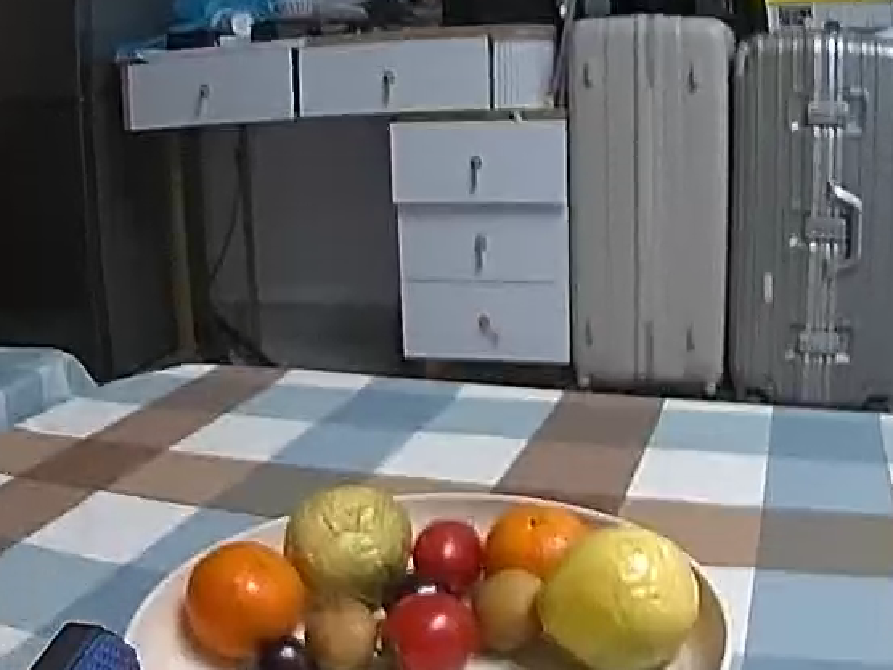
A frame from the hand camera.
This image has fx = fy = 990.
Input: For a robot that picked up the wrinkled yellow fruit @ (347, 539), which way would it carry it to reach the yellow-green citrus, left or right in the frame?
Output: Right.
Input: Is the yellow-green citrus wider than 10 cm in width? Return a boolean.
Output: False
